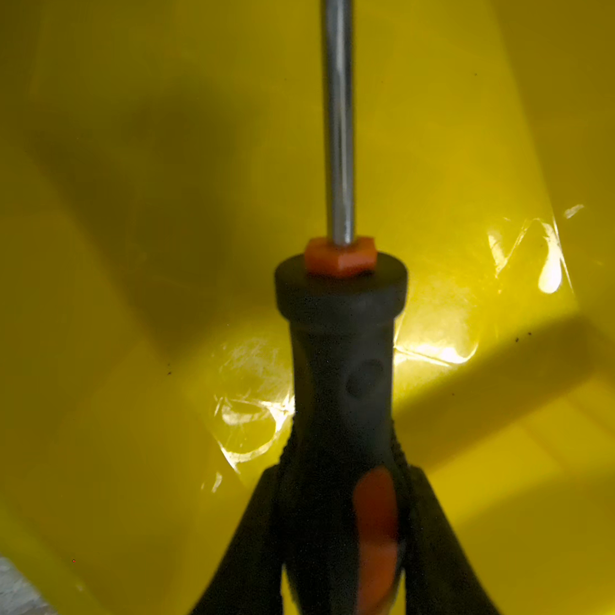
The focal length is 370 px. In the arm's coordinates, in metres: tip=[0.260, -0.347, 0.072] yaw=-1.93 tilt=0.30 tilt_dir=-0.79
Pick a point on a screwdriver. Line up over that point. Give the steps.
Screwdriver: at (344, 517)
Where the gripper would land: (349, 501)
Gap right in the picture ≈ -0.003 m
Gap up in the picture ≈ 0.014 m, after correcting for the viewing angle (in raw pixels, the point is below the landing spot)
Picture right, in the arm's axes = (cos(yaw), sin(yaw)) = (cos(-1.93), sin(-1.93)) = (-0.352, -0.936)
Picture up, in the arm's axes = (-sin(yaw), cos(yaw)) = (0.936, -0.352)
Move = gap right × picture right + gap up × picture up = -0.003 × (-0.352, -0.936) + 0.014 × (0.936, -0.352) = (0.014, -0.002) m
New position = tip + move = (0.260, -0.347) + (0.014, -0.002) = (0.274, -0.349) m
Distance to move = √(0.014² + (-0.002)²) = 0.014 m
Lined up to begin with (within 0.02 m)? 0.014 < 0.02, so yes
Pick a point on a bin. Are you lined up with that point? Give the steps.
Bin: at (76, 150)
Where the gripper would land: (349, 501)
Gap right in the picture ≈ -0.081 m
Gap up in the picture ≈ 0.086 m
Picture right, in the arm's axes = (cos(yaw), sin(yaw)) = (cos(-1.93), sin(-1.93)) = (-0.352, -0.936)
Picture up, in the arm's axes = (-sin(yaw), cos(yaw)) = (0.936, -0.352)
Move = gap right × picture right + gap up × picture up = -0.081 × (-0.352, -0.936) + 0.086 × (0.936, -0.352) = (0.109, 0.046) m
New position = tip + move = (0.260, -0.347) + (0.109, 0.046) = (0.369, -0.301) m
Distance to move = √(0.109² + 0.046²) = 0.118 m
Lined up (within 0.02 m)? 0.118 ≥ 0.02, so no
